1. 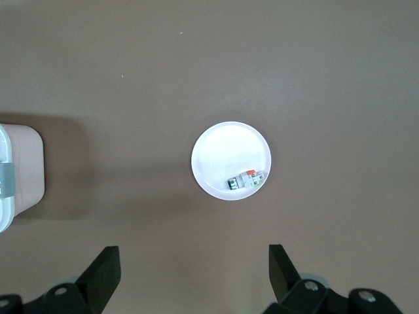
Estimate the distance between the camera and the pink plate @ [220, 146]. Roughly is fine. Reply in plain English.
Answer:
Maybe 0.60 m.
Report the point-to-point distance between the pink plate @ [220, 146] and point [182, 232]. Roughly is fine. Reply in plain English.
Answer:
They're about 0.23 m apart.
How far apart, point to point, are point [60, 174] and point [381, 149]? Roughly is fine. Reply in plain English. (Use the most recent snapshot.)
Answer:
Approximately 0.77 m.
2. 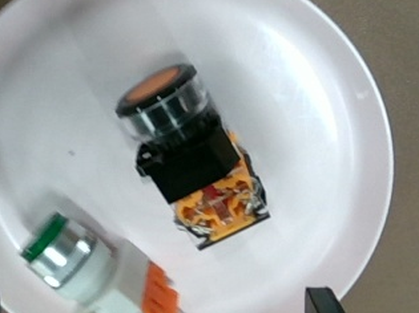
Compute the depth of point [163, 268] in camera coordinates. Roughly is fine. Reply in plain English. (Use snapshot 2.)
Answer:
About 0.24 m.
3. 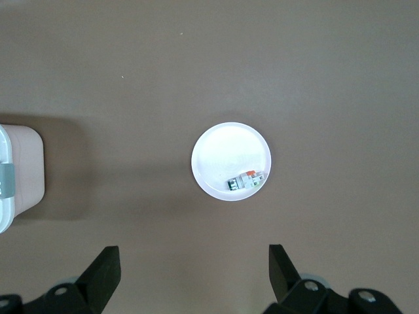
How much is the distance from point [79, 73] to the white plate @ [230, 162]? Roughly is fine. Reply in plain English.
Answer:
approx 0.41 m
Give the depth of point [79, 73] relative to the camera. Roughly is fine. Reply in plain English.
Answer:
Looks like 0.59 m.
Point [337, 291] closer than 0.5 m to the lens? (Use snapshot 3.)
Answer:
No
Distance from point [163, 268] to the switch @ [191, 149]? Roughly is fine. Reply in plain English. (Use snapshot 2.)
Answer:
About 0.08 m.
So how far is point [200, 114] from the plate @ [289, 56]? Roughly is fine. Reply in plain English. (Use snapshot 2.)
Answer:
Roughly 0.05 m.
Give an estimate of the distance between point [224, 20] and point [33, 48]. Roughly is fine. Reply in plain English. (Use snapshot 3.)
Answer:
About 0.45 m.
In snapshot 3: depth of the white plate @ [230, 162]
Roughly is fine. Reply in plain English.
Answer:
Its depth is about 0.60 m.
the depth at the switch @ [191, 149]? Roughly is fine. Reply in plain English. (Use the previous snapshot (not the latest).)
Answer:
Somewhere near 0.19 m.
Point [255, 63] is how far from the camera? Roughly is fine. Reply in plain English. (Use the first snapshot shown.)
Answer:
Looks like 0.57 m.
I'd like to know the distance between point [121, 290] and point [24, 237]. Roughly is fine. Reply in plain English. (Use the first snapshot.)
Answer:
0.28 m or so.
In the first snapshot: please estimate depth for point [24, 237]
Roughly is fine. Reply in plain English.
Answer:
The camera is 0.64 m from point [24, 237].
